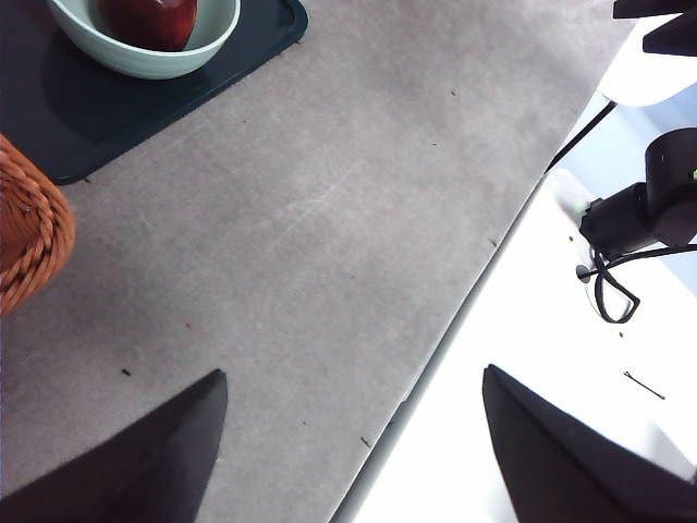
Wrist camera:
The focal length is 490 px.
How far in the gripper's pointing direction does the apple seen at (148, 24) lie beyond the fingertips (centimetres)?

approx. 24.4 centimetres

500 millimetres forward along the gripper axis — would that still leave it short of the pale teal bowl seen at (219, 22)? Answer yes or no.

no

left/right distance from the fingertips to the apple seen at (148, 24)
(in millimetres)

133 millimetres to the left

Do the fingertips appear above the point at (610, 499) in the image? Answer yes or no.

yes

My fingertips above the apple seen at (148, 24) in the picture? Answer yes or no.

no

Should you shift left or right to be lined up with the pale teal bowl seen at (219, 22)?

left

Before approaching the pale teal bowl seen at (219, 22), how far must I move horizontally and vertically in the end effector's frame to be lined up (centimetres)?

9.6 centimetres to the left, then 10.6 centimetres up

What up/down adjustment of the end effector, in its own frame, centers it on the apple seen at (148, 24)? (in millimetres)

102 millimetres up

